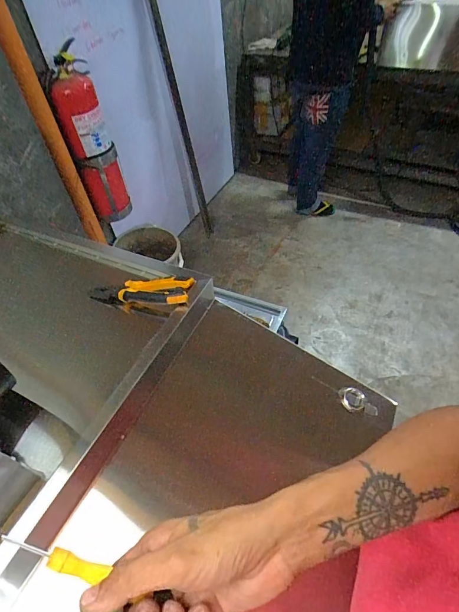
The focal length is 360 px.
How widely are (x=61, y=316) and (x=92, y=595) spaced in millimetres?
820

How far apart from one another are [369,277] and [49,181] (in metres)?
1.525

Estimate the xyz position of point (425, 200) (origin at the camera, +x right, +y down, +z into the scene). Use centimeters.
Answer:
(107.5, -57.7, 198.8)

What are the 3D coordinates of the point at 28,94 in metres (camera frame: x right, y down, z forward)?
(-0.567, -0.598, 1.024)

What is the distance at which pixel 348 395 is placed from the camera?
0.569 metres

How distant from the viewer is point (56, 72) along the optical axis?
1.152 metres

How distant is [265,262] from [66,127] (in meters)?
1.127

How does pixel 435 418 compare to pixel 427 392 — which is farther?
pixel 427 392

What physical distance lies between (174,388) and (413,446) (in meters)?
0.351

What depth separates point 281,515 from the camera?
0.267m

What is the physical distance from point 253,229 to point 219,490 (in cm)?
167.1

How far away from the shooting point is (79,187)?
4.425ft

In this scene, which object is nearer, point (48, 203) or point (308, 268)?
point (48, 203)

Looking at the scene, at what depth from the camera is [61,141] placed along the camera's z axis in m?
1.212

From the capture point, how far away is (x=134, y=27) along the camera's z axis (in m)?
1.319

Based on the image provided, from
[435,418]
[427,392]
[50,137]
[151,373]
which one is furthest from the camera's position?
[427,392]

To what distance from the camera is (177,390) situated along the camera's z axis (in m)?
0.569

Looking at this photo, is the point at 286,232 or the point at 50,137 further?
the point at 286,232

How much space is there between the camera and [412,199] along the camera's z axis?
1987 mm

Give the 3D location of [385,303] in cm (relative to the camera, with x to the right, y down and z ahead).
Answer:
(77.4, -1.3, 179.9)

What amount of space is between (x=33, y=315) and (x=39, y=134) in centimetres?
57.0

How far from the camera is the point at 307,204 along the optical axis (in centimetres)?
249.0

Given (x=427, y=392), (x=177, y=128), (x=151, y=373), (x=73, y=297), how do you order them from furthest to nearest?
(x=177, y=128)
(x=427, y=392)
(x=73, y=297)
(x=151, y=373)
